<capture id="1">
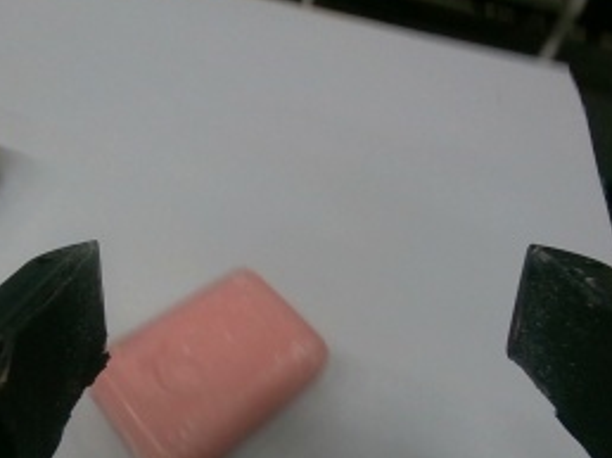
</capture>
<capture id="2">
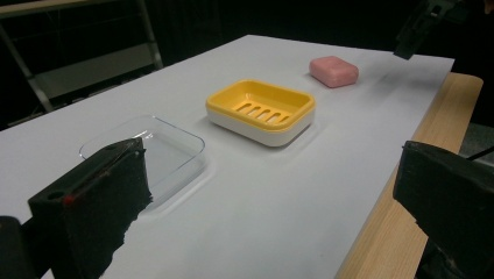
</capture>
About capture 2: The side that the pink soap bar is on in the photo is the right.
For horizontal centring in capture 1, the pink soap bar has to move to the right.
